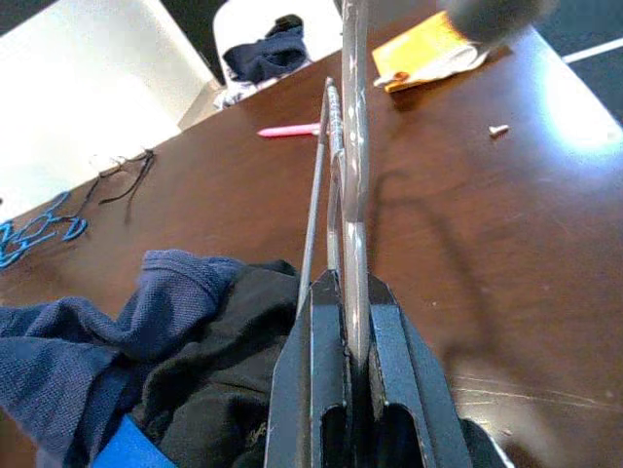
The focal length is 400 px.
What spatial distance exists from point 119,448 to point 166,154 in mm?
603

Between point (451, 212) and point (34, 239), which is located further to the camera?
point (34, 239)

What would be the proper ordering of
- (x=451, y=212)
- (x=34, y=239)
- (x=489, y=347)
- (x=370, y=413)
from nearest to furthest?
(x=370, y=413), (x=489, y=347), (x=451, y=212), (x=34, y=239)

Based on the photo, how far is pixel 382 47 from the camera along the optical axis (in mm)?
509

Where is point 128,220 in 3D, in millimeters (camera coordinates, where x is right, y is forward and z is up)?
(-275, 571, 12)

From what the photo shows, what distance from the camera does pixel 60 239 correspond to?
2.210 ft

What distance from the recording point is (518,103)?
30.8cm

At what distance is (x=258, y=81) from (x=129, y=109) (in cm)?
29.7

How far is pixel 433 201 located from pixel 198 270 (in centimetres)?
17.5

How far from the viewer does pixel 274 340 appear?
0.190 m

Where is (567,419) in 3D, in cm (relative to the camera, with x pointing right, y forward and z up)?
(10.9, 16.2, -8.2)

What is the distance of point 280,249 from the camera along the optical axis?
0.333m

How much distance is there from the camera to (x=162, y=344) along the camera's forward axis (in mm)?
191

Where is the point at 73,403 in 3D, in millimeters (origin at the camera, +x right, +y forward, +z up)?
(-106, 167, -77)

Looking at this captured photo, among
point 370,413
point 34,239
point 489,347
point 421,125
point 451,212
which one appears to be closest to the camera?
point 370,413

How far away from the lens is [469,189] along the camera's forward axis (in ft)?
0.896

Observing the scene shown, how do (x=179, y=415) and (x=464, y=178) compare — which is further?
(x=464, y=178)

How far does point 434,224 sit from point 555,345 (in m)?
0.109

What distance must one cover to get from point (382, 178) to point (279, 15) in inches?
36.12

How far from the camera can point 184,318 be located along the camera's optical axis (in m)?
0.196

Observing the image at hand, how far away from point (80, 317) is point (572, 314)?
248 millimetres

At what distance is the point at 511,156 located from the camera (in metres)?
0.274

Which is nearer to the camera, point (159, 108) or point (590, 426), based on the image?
point (590, 426)
